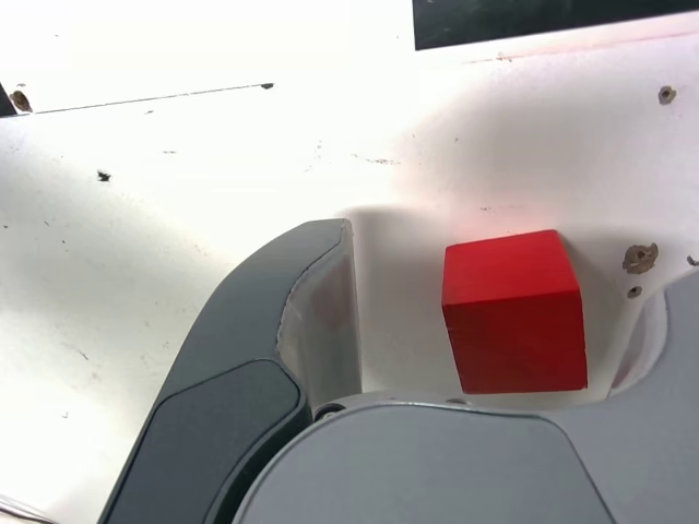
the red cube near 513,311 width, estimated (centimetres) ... 3.9
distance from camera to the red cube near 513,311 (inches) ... 5.0
